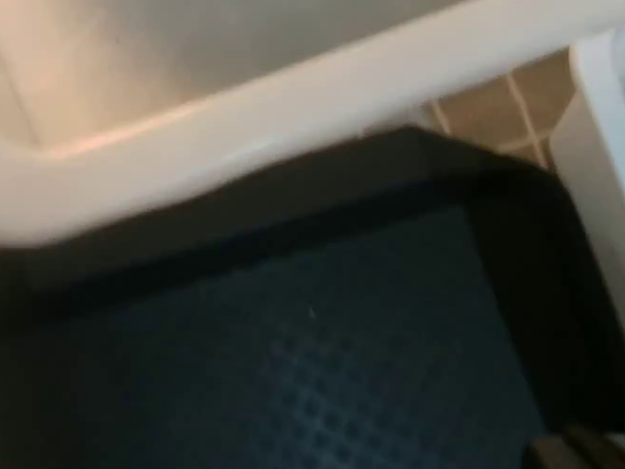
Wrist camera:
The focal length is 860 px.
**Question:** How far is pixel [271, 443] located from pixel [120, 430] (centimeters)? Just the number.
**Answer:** 6.2

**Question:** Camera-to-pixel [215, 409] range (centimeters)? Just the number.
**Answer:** 34.8

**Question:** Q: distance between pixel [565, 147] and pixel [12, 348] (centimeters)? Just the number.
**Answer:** 24.4

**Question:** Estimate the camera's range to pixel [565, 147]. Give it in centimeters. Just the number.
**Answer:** 37.4

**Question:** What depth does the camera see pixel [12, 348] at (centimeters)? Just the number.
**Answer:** 33.4

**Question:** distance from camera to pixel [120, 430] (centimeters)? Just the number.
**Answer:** 33.8

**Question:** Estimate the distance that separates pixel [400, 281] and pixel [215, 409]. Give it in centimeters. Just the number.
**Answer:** 9.8

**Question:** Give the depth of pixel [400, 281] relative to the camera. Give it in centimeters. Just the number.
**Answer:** 37.5

